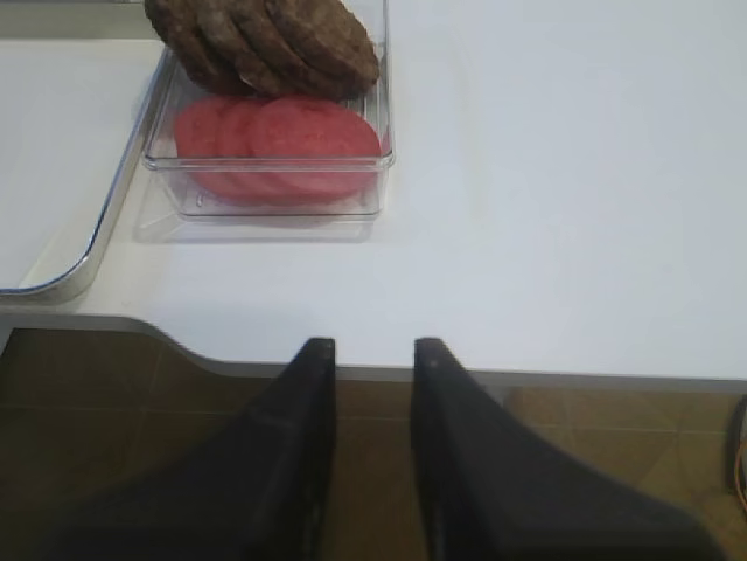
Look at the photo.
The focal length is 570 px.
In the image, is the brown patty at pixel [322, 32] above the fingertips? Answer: Yes
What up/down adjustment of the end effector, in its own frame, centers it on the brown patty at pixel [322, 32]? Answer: Up 7.0 cm
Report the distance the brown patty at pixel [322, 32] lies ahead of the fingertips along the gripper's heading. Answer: Approximately 27.7 cm
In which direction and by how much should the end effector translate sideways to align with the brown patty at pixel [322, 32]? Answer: Left 3.1 cm
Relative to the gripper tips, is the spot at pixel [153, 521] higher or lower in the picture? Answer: Lower
